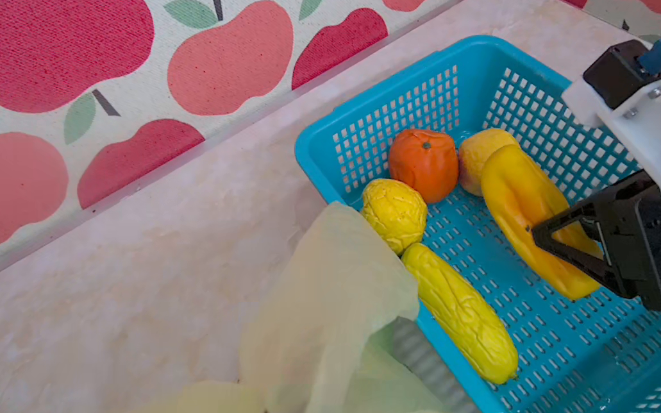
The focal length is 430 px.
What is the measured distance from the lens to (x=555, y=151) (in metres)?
0.465

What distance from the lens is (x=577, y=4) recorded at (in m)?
0.730

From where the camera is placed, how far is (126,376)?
423mm

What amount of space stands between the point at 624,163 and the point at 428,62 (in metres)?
0.200

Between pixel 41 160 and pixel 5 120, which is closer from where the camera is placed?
pixel 5 120

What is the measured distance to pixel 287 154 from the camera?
1.821 feet

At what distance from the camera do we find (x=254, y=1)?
20.61 inches

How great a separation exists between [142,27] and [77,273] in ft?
0.908

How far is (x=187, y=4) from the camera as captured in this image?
1.560 feet

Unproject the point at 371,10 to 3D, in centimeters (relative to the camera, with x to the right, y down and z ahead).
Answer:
(6.0, -28.2, 64.5)

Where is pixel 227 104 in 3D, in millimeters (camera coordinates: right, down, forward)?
(-149, -138, 593)

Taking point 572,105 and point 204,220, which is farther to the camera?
point 204,220

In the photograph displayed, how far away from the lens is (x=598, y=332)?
1.357 feet

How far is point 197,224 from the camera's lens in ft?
1.673

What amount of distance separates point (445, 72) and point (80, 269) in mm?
468

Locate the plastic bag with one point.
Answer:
(350,322)

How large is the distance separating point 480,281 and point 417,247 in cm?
7.6

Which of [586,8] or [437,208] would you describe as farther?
[586,8]
